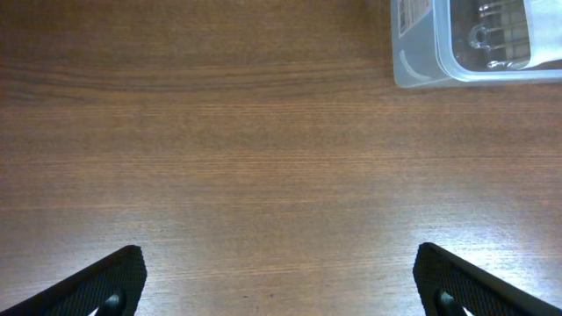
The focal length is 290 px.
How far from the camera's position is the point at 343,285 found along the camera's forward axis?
0.933ft

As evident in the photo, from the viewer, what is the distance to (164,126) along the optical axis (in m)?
0.268

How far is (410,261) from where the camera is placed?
0.285m

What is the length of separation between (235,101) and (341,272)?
0.646ft

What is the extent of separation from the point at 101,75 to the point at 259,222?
0.202 meters

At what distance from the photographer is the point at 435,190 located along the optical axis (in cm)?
28.1

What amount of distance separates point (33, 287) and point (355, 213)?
321 mm

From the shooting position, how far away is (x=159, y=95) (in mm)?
266

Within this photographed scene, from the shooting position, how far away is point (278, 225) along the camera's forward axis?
0.912 feet

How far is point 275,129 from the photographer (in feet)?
0.891

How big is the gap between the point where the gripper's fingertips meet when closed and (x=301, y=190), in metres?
0.182

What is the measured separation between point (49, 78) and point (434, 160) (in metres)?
0.373

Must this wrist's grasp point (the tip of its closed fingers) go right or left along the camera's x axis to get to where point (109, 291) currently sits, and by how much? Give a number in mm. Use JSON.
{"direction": "left", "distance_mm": 46}

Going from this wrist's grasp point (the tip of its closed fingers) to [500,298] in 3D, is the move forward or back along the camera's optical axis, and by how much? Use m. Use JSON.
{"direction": "back", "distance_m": 0.035}

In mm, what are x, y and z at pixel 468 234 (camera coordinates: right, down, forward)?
(188, 77, 285)

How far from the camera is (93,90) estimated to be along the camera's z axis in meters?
0.264

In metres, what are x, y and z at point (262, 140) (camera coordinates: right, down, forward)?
(-0.018, -0.018, 0.272)

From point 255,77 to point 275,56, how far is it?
27 mm

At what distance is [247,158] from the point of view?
27.2cm

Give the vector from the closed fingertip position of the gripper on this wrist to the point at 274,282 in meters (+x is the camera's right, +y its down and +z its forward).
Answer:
(-0.007, 0.089, 0.187)

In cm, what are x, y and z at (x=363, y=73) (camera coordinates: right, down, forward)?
(7.7, -8.1, 27.1)

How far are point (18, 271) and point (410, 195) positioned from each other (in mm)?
388
